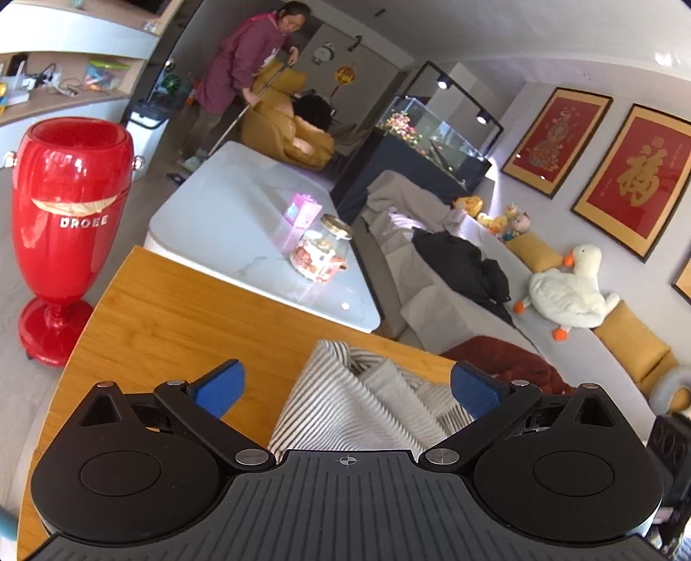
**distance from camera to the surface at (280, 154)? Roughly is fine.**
2.03 m

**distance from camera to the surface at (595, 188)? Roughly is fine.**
1.59 m

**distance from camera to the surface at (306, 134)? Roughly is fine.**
2.32 m

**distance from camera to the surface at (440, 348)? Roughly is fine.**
1.22 m

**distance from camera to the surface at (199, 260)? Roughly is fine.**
0.58 m

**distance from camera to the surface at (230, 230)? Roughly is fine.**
0.74 m

